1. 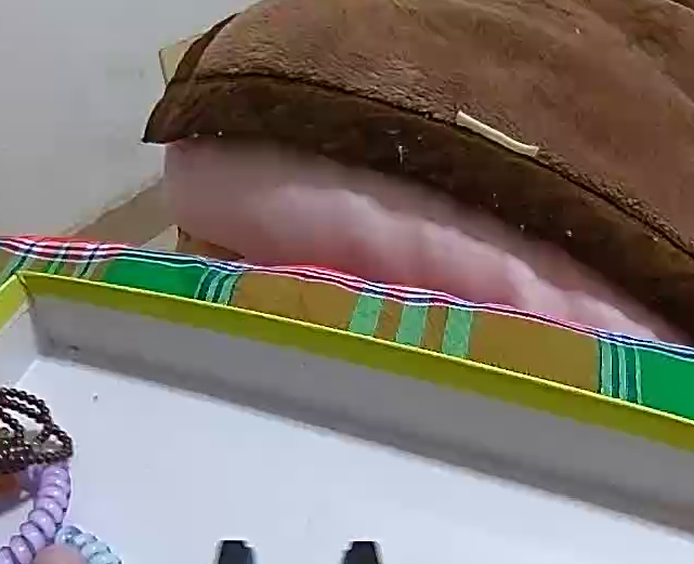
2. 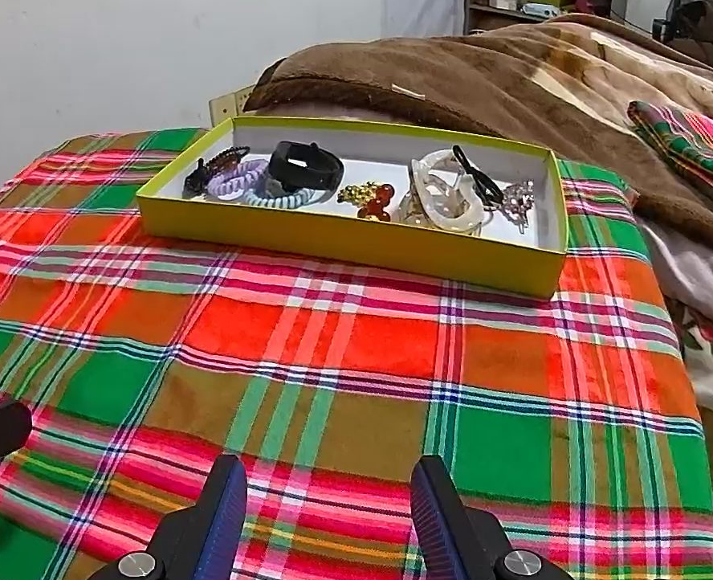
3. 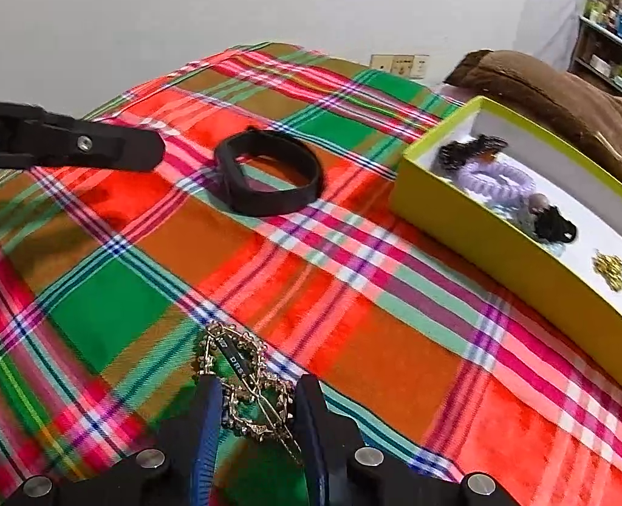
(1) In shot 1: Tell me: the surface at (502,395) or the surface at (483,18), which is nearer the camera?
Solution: The surface at (502,395)
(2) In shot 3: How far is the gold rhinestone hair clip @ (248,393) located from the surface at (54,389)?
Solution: Approx. 7.7 centimeters
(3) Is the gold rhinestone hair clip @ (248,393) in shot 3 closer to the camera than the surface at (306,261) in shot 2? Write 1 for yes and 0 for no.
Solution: 1
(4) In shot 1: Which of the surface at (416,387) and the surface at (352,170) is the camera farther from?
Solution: The surface at (352,170)
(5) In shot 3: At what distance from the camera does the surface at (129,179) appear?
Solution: Approx. 19.3 centimeters
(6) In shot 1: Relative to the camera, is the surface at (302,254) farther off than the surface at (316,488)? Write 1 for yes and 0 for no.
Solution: 1
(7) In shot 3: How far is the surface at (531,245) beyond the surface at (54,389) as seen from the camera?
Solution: Approx. 3.2 centimeters
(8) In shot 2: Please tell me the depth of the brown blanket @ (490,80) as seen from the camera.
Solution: Approx. 60.7 centimeters
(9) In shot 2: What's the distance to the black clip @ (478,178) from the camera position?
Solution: Approx. 30.4 centimeters
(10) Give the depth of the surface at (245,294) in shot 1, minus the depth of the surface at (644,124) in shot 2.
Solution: -38.5 centimeters
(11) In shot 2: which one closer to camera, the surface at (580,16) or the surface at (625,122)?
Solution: The surface at (625,122)
